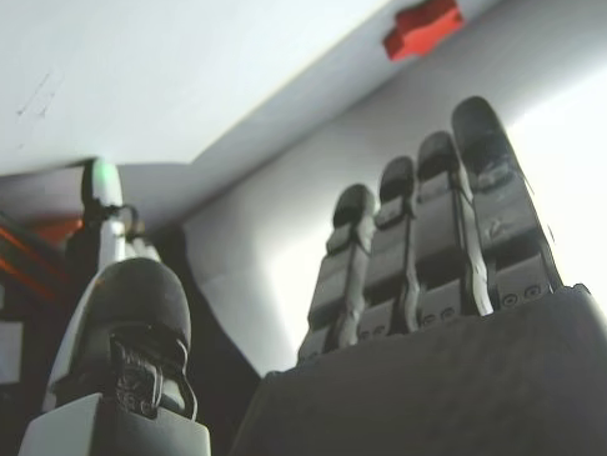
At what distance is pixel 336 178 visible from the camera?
52.6 centimetres

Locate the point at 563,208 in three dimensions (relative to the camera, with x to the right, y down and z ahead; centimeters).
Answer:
(26.6, -2.2, 39.8)

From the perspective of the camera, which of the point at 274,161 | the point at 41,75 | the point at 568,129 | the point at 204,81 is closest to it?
the point at 41,75

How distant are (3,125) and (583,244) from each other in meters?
0.463

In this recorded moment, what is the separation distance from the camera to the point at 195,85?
10.32 inches

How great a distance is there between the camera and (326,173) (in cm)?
53.2

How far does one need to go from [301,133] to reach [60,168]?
0.284 meters

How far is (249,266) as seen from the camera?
2.019ft

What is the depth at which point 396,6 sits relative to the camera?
0.987ft

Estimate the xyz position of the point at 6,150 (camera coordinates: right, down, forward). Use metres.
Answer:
(-0.147, -0.038, 0.227)

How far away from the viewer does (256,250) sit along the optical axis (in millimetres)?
604

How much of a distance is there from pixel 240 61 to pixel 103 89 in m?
0.080

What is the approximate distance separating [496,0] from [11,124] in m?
0.414

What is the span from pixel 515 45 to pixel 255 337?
50.3 centimetres

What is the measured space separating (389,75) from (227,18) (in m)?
0.294

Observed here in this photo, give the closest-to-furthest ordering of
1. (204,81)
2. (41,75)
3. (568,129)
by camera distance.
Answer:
(41,75) → (204,81) → (568,129)

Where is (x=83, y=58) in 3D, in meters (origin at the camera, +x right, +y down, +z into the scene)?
(-0.090, -0.069, 0.189)

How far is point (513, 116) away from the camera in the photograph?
1.360 ft

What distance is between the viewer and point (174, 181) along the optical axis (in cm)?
43.3

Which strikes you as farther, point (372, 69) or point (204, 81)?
point (372, 69)

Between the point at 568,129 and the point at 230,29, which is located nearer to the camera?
the point at 230,29

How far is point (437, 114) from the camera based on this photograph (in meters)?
0.455

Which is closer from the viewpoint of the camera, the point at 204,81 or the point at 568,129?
the point at 204,81
